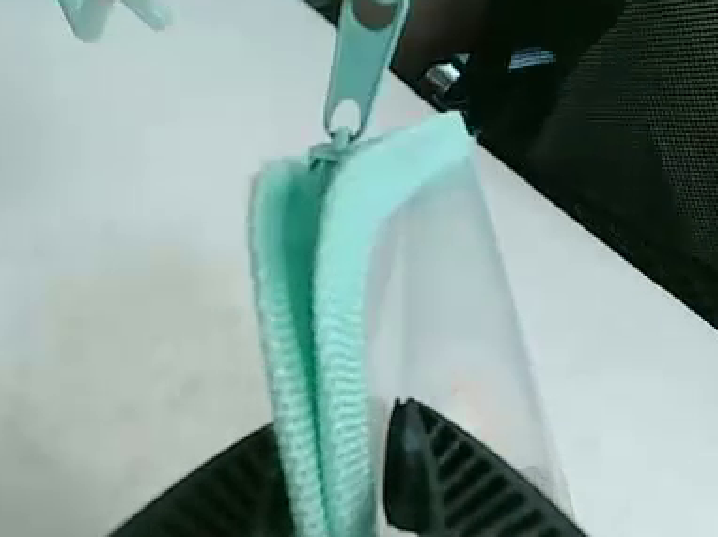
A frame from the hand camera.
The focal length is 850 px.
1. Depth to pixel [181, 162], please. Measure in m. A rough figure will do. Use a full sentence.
The distance between the lens and pixel [181, 162] is 0.38 m.
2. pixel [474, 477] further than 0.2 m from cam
No.
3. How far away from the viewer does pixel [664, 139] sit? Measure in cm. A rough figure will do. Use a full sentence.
Pixel [664, 139] is at a depth of 68 cm.
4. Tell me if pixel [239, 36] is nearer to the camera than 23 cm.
No.
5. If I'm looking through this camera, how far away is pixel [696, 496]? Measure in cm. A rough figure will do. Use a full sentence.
Relative to the camera, pixel [696, 496] sits at a depth of 36 cm.
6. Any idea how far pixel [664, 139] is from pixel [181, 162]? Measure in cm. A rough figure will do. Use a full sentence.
In the real scene, pixel [664, 139] and pixel [181, 162] are separated by 45 cm, point to point.
